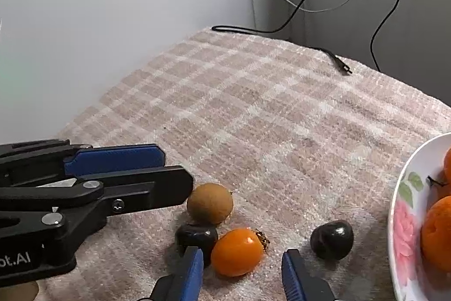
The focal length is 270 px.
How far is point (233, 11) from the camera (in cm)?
40.6
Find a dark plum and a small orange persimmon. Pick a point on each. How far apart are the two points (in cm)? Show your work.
Dark plum: pixel (196, 238), depth ≈ 14.7 cm
Small orange persimmon: pixel (237, 251), depth ≈ 13.5 cm
Offset across the image ≈ 2.4 cm
Depth offset = 14.7 - 13.5 = 1.2 cm
Total distance = √(offset across the image² + depth offset²) = √(2.4² + 1.2²) = 2.7 cm
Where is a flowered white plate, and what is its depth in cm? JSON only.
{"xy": [403, 235], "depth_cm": 11.4}
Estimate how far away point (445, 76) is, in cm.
35.8
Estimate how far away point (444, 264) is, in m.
0.100
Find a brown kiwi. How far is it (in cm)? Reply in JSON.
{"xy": [210, 203], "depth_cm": 15.7}
